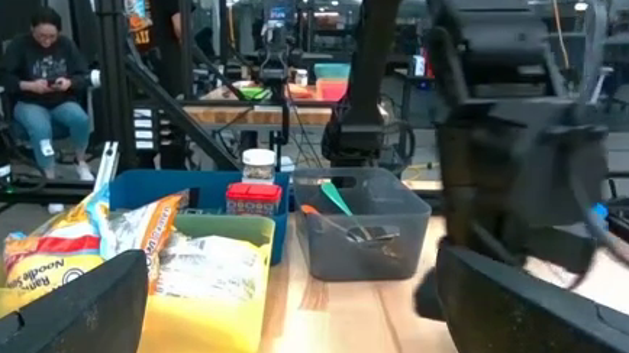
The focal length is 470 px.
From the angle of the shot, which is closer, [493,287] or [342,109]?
[493,287]

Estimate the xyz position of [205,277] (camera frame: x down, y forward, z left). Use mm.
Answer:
(79, 360, 86)

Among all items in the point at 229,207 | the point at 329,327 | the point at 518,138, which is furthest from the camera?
the point at 229,207

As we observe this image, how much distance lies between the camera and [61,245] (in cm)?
36.5

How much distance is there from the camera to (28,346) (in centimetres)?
5.9

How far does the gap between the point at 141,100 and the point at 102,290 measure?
0.716 meters

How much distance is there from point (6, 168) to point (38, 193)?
7.8 centimetres

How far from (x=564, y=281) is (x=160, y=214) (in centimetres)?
45.9

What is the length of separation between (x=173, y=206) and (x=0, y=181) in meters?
0.541

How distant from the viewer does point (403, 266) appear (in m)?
0.524

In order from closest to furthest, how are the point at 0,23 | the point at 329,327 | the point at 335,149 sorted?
the point at 329,327 → the point at 335,149 → the point at 0,23

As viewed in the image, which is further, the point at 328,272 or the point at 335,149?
the point at 335,149

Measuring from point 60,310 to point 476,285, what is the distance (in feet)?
0.266

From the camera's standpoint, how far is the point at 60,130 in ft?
9.908

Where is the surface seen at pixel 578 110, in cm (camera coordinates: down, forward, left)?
(-3.8, 29.3, -15.1)

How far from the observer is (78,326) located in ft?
0.226

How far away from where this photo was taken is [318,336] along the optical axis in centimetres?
43.3

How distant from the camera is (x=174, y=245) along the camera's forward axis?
376 millimetres

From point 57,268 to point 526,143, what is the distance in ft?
1.103

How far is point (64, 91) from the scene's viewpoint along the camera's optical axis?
298.4 cm

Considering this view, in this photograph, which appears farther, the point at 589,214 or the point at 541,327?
the point at 589,214

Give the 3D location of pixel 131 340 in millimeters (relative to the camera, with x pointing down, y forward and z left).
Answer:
(33, 90, 37)

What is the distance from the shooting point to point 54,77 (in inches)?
115.09
